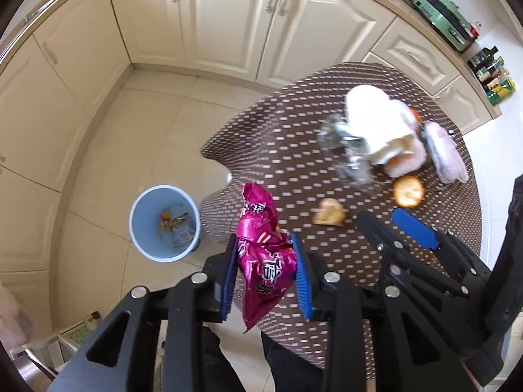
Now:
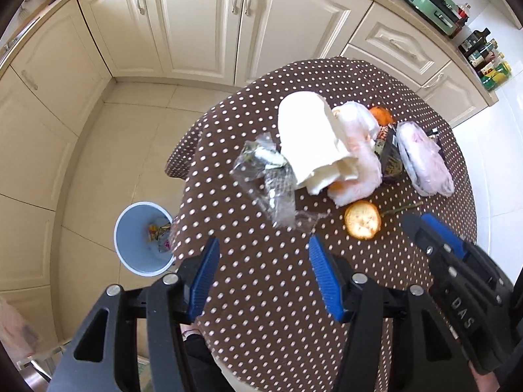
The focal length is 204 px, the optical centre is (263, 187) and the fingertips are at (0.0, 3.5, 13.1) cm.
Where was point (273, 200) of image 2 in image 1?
[357, 165]
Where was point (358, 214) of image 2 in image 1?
[404, 188]
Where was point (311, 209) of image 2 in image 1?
[376, 177]
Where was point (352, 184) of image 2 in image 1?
[407, 159]
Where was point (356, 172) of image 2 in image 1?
[412, 149]
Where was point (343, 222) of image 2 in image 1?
[392, 194]
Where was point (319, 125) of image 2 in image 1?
[385, 111]
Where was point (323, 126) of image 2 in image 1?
[389, 112]
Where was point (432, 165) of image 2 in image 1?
[452, 157]
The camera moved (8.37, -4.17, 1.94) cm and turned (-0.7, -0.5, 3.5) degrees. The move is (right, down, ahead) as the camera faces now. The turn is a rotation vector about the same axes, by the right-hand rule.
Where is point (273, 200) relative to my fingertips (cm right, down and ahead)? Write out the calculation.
In image 1: (357, 165)
Lens distortion: too large to triangulate
Depth ~ 17.7 cm
Right of the camera = (x - centre x) * depth / focal length = (273 - 263) * 17.7 / 204 = 0.9 cm
Down from the camera = (y - centre y) * depth / focal length = (200 - 187) * 17.7 / 204 = 1.1 cm
From the fingertips = (right, down, depth) - fingertips = (0.9, 1.1, 17.7) - (0.0, 3.5, 13.1) = (0.9, -2.4, 4.6) cm
Between the fingers? no
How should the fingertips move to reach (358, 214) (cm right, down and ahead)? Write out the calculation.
In image 1: (404, 188)
Lens distortion: too large to triangulate
Depth ~ 18.9 cm
Right of the camera ~ 9.6 cm
Down from the camera ~ 2.8 cm
From the fingertips = (right, down, depth) - fingertips = (9.6, 2.8, 18.9) - (0.0, 3.5, 13.1) = (9.6, -0.7, 5.8) cm
Between the fingers? no
